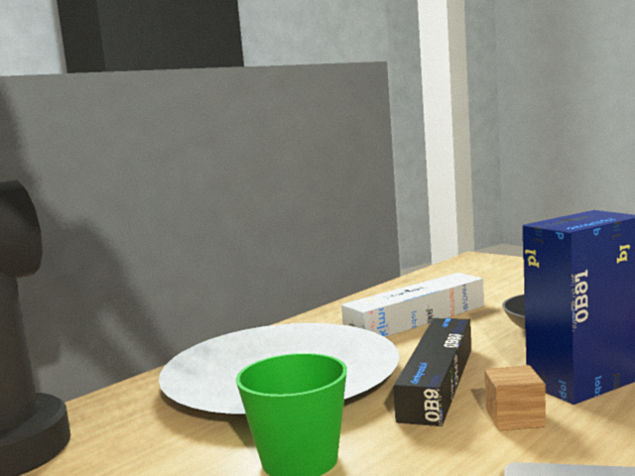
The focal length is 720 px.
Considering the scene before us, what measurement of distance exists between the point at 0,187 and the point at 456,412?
43.9cm

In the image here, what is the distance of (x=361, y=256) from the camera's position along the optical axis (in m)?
1.30

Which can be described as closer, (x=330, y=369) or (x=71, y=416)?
(x=330, y=369)

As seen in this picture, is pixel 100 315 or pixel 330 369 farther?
pixel 100 315

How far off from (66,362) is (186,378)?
250 millimetres

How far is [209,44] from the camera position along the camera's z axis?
2.62 m

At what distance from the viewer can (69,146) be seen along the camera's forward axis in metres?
0.89

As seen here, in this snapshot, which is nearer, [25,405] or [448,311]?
[25,405]

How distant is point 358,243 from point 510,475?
0.81m

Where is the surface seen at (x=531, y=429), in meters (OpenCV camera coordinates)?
(0.179, 0.160, 0.597)

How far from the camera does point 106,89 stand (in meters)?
0.92

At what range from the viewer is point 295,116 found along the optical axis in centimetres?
116.1

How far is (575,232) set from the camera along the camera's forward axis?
60.7 centimetres

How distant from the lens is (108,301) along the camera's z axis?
3.107ft

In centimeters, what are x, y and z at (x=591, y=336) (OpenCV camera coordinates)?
(24.3, 8.7, 63.4)

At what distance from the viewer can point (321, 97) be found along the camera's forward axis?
120.1 centimetres

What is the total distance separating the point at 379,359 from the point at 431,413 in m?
0.13
